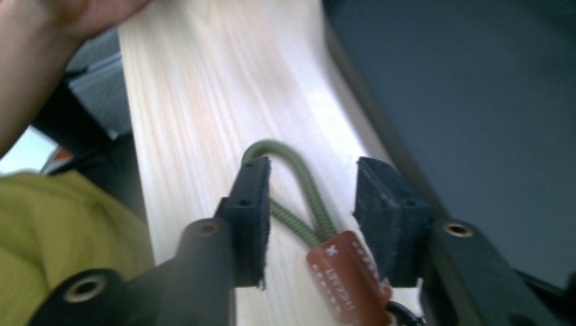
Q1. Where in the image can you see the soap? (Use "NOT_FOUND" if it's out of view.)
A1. NOT_FOUND

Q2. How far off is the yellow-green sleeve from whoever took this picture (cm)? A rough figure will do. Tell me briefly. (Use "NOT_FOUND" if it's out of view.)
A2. Somewhere near 21 cm.

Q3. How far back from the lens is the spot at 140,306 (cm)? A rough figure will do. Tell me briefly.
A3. Looks like 6 cm.

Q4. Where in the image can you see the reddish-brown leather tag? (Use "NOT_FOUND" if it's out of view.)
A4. 344,276

